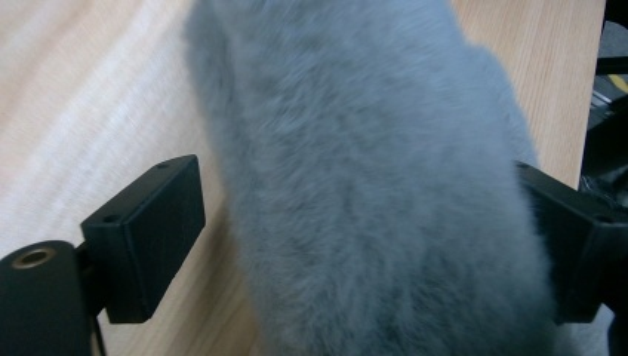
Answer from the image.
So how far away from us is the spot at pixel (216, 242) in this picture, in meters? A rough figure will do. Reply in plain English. The range from the camera to the spot at pixel (216, 242) is 0.11 m.
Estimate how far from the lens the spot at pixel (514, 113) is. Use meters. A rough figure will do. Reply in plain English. The spot at pixel (514, 113) lies at roughly 0.16 m from the camera.
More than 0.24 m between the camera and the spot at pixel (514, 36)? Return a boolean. False
